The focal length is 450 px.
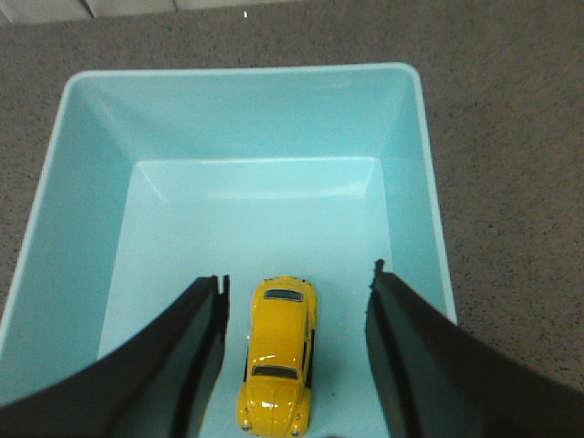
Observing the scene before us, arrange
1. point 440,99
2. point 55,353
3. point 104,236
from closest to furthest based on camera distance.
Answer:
1. point 55,353
2. point 104,236
3. point 440,99

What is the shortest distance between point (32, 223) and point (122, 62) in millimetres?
241

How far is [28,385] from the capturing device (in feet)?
0.791

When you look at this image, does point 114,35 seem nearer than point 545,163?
No

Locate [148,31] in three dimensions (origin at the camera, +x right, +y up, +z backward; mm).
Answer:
(-148, 171, -461)

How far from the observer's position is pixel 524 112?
40.5 centimetres

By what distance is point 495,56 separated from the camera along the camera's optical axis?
434 millimetres

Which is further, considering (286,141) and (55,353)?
(286,141)

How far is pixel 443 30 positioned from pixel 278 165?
22.4cm

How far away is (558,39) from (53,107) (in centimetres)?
49.0

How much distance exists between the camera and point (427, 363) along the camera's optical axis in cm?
7.9

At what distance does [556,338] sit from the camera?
31.8 cm

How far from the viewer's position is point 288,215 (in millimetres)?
365

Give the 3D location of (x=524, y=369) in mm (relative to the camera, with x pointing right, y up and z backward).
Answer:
(37, -27, -72)

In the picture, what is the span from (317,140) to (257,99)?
0.069 metres

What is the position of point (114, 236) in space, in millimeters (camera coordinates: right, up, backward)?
(-137, -29, -345)

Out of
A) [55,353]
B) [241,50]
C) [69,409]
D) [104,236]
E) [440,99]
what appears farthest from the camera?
[241,50]

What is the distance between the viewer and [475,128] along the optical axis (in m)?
0.399

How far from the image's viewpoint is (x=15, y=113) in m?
0.423

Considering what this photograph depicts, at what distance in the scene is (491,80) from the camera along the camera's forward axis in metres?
0.422

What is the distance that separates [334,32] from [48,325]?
1.181 feet

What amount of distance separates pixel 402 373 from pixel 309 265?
255 millimetres
